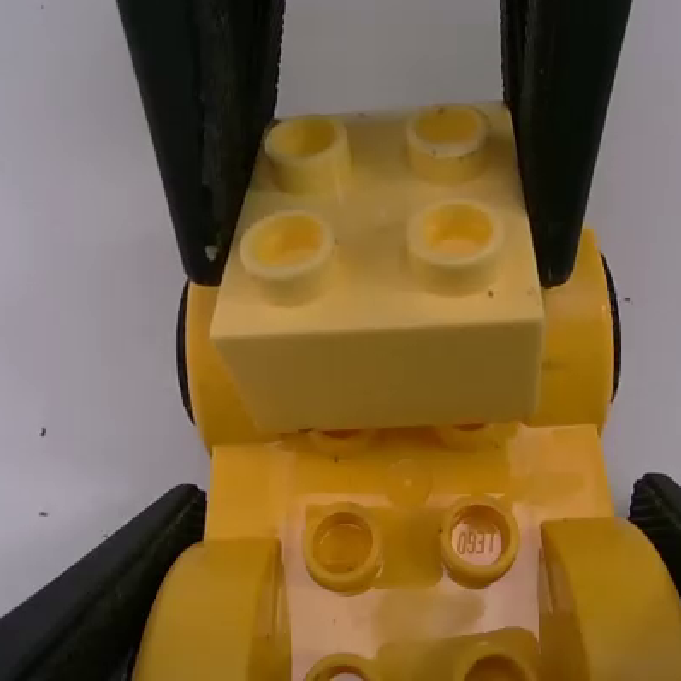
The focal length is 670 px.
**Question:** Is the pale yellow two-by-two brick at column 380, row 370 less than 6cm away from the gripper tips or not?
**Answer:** yes

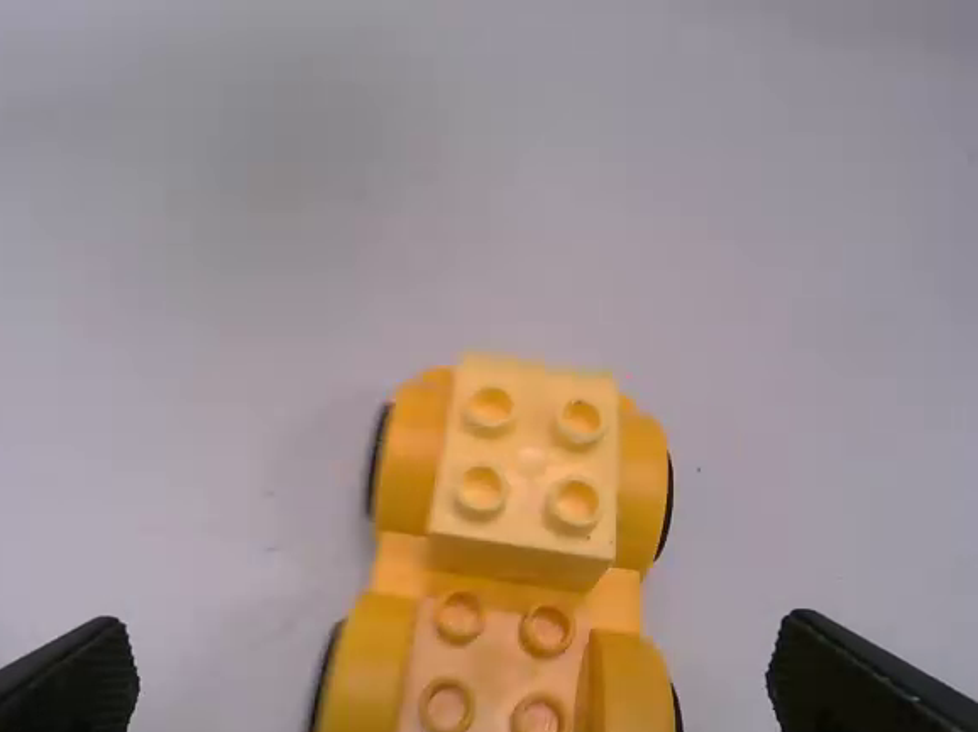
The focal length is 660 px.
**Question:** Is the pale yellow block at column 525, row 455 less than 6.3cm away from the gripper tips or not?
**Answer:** yes

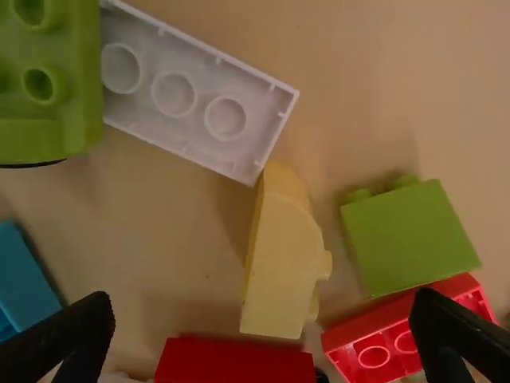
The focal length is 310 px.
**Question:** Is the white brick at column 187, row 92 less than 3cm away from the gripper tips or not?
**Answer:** no

